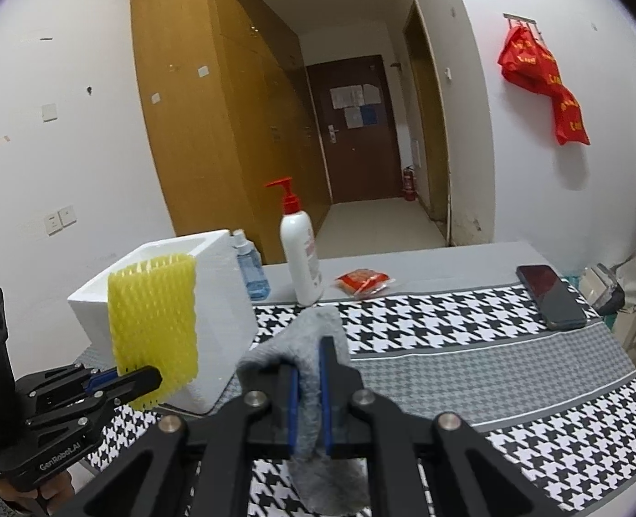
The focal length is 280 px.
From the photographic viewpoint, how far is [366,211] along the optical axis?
345.4 centimetres

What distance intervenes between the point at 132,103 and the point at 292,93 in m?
1.736

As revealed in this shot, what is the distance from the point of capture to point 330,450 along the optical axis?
0.063 m

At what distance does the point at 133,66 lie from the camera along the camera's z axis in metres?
1.148

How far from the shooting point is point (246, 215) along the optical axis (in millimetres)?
1520

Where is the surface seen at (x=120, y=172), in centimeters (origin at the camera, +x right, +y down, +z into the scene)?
(-106.4, -48.7, 119.1)

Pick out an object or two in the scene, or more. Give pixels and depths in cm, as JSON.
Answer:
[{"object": "red snack packet", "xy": [363, 280], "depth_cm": 43.7}, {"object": "grey sock", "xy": [311, 331], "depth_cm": 11.1}, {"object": "small blue bottle", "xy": [250, 271], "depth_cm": 47.6}, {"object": "foam box", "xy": [212, 290], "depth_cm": 30.3}, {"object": "houndstooth cloth", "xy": [466, 353], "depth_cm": 28.5}, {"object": "pump bottle", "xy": [300, 258], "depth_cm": 41.1}]

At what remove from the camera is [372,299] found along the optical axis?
426 mm

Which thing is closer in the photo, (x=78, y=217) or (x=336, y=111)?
(x=78, y=217)

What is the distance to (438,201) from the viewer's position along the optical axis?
8.677 ft

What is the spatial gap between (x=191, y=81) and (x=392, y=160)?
2.955 metres

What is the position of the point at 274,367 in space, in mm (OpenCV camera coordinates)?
(-16, 39, 96)

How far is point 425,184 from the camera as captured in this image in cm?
284.7

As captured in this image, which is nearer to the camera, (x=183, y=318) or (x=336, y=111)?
(x=183, y=318)

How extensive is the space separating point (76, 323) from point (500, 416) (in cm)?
143.1

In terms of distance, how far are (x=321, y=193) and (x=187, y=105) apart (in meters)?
2.282

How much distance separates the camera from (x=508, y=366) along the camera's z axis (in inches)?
9.68

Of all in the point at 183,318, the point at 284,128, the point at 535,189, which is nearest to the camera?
the point at 183,318
